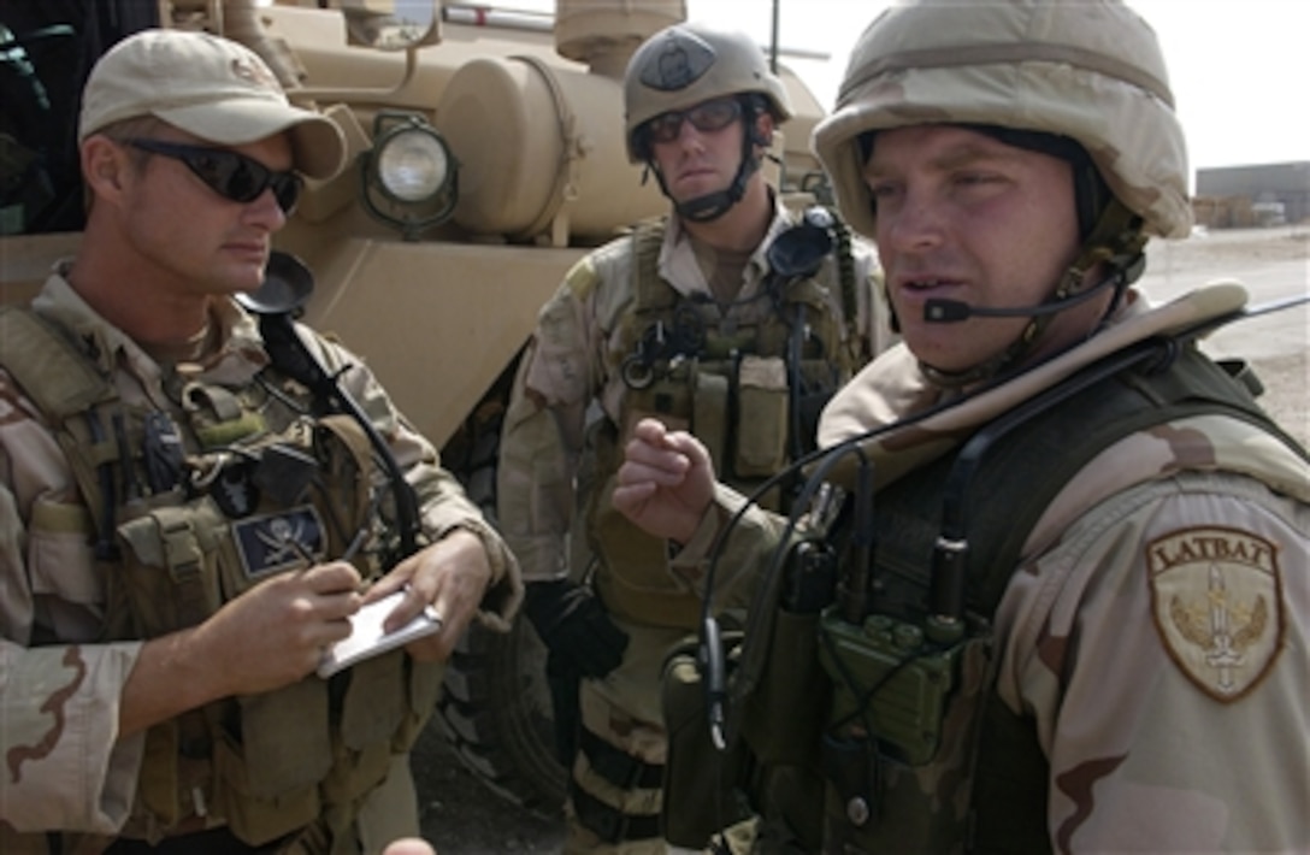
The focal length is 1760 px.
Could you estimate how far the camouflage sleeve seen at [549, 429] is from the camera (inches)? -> Around 91.2 in.
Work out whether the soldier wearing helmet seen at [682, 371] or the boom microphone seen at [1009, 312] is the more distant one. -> The soldier wearing helmet.
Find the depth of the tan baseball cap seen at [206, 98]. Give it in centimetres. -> Around 167.8 cm.
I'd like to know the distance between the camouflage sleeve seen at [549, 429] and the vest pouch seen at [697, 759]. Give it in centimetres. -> Around 86.6 cm.
